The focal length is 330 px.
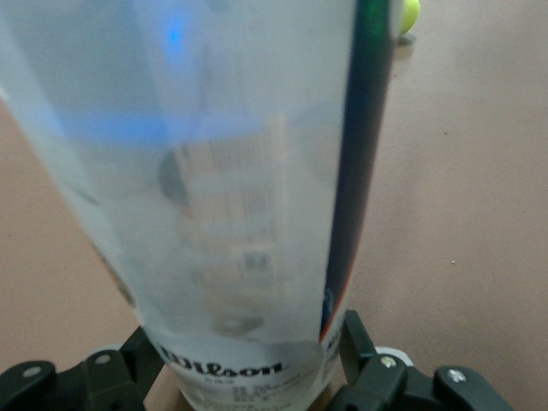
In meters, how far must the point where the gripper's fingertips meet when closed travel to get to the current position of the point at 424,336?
0.09

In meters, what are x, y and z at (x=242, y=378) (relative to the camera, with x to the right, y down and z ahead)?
(-0.011, 0.054, 0.106)

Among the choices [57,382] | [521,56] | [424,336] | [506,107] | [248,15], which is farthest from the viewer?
[521,56]

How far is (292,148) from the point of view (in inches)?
2.94

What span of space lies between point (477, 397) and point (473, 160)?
0.808 feet

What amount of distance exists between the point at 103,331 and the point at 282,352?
13.2cm

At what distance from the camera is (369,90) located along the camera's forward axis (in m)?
0.15

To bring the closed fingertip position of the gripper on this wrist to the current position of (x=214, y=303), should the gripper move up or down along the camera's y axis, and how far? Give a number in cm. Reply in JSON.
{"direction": "up", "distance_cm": 3.6}

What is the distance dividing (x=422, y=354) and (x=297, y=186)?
14.3 centimetres

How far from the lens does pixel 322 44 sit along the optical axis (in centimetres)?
6.9

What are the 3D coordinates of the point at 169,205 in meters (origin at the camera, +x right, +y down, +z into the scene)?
(-0.025, -0.001, 0.076)

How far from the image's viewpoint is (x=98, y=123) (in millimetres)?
66

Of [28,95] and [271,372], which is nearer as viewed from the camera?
[28,95]

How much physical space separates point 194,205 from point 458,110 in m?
0.36

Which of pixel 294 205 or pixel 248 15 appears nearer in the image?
pixel 248 15

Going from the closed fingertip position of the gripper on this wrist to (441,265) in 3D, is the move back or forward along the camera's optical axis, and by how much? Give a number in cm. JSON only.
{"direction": "forward", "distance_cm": 4.6}

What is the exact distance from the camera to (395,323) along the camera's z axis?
0.18 meters

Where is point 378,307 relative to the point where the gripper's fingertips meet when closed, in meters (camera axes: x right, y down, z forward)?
(0.070, -0.005, 0.028)

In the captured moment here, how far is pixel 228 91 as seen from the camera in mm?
65

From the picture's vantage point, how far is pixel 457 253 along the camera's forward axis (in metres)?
0.22

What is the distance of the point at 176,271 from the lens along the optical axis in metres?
0.09

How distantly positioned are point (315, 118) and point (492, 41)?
22.17 inches

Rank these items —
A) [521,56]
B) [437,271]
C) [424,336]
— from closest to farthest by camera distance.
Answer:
[424,336] → [437,271] → [521,56]

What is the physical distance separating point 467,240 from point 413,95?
0.21 metres

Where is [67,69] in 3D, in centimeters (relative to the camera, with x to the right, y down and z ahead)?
(-3.9, -2.6, 6.2)

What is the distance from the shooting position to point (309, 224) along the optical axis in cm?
8.7
